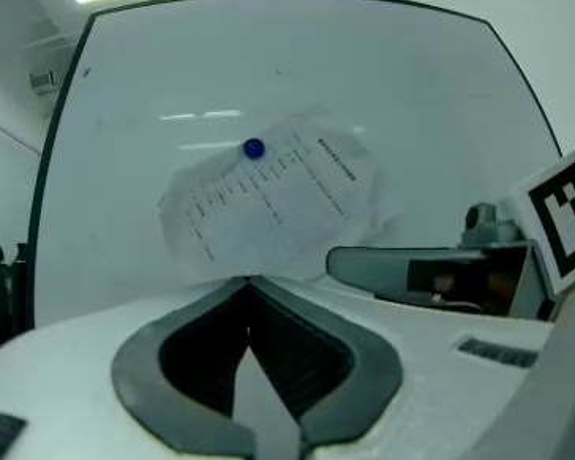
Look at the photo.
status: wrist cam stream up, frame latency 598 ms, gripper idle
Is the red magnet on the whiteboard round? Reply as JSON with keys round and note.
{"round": true, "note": "the magnet is blue, not red"}
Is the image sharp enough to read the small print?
No, it's too soft and low-res to read the small print.
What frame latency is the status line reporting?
The reported frame latency is 598 ms.
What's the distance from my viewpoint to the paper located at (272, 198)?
~32.3 cm
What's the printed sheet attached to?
the whiteboard
